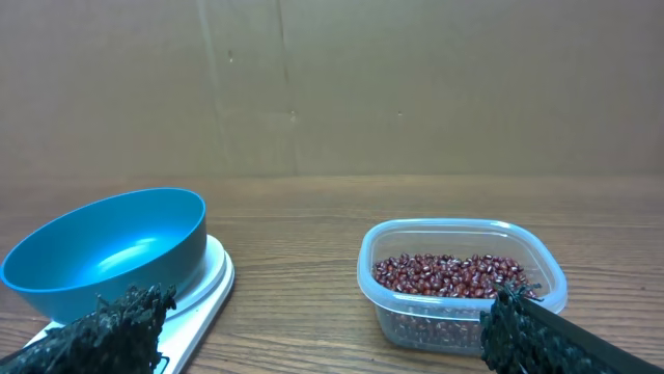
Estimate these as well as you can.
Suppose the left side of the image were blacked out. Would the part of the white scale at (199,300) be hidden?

Yes.

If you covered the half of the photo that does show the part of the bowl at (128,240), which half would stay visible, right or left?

Right.

